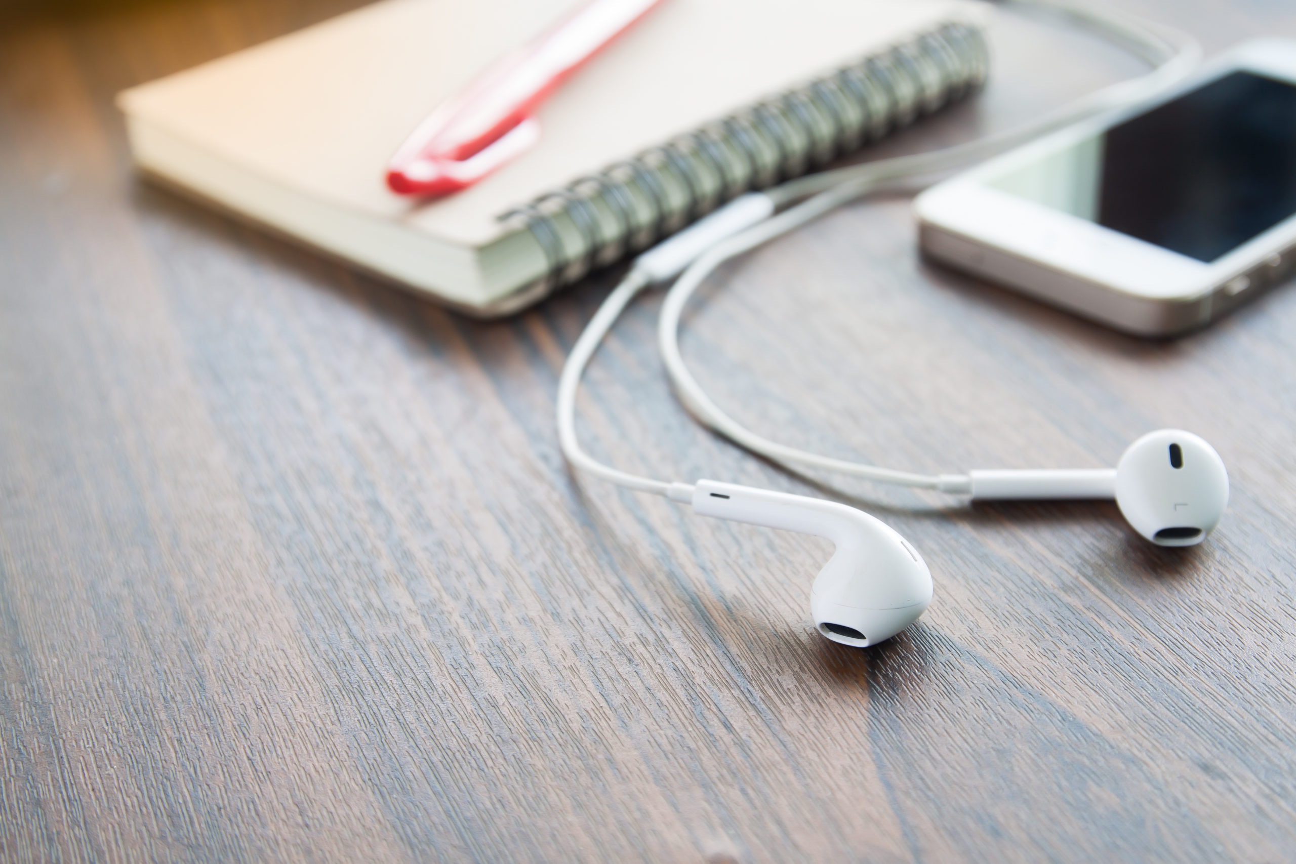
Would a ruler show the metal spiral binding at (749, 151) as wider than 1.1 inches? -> nope
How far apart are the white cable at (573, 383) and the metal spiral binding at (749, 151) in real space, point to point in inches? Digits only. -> 3
